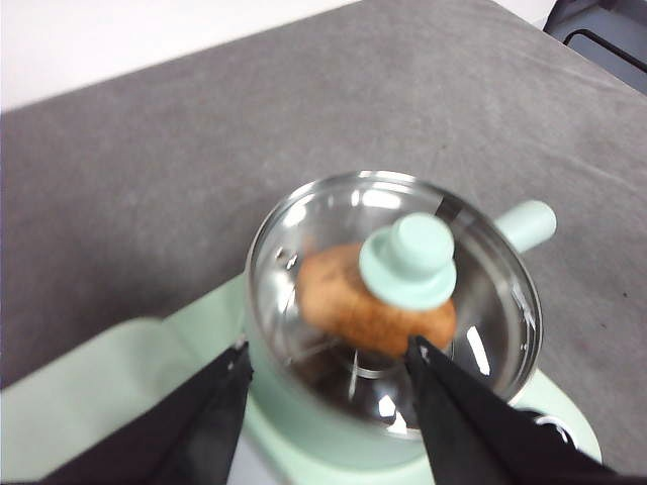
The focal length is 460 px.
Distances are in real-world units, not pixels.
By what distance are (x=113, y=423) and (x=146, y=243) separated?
191 millimetres

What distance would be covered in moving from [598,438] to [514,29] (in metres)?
0.62

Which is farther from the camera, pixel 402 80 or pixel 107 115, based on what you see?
pixel 402 80

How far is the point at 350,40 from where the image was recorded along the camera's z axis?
63.5 cm

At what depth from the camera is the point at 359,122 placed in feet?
1.77

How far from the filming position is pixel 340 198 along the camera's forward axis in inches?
10.94

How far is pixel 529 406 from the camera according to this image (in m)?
0.31

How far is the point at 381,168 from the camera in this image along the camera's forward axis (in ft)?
1.65

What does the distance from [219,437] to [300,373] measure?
0.12 m

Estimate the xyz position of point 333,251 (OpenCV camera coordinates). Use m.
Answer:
(0.001, 0.005, 0.268)

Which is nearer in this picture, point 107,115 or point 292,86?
point 107,115

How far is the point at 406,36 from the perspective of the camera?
26.21 inches

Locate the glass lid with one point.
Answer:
(394, 304)

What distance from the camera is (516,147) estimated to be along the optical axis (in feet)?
1.85

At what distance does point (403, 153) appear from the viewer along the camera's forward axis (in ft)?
1.72

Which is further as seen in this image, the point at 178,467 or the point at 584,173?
the point at 584,173

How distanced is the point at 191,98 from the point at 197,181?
123 mm

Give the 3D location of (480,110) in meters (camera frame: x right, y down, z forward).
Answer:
(0.193, -0.171, 0.595)
